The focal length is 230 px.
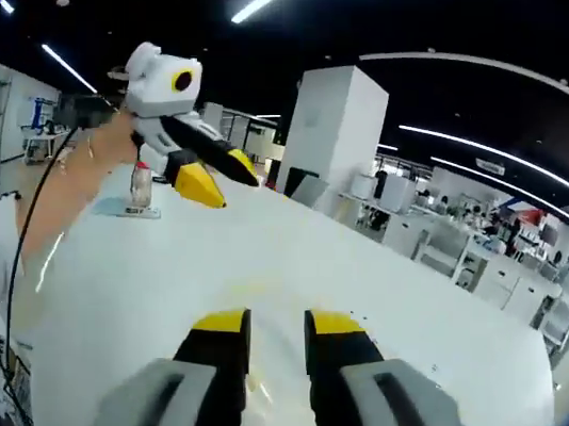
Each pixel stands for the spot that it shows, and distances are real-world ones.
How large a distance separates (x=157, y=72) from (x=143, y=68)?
0.068 ft

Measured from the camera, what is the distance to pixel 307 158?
3.29m

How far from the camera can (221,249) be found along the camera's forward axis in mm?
591

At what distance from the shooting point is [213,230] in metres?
0.70

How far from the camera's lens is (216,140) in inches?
9.03

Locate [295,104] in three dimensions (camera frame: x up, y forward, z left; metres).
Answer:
(1.873, 3.577, -0.205)

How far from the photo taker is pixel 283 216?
3.501ft

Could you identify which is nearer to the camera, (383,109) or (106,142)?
(106,142)

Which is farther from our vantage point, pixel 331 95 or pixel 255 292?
pixel 331 95

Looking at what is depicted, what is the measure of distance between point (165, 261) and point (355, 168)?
324.0cm

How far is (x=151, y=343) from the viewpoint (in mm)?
243

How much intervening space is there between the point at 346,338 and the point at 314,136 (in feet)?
11.04

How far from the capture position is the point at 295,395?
231 millimetres

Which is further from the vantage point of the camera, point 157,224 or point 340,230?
point 340,230

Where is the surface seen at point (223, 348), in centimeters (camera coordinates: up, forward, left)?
(-5.2, 7.2, 2.3)

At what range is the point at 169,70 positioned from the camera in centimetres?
17.5

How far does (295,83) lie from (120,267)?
450.4 centimetres

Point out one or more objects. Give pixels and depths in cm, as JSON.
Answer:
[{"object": "small bottle", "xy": [142, 185], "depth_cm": 67.4}, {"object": "table", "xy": [372, 294], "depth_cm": 54.8}]
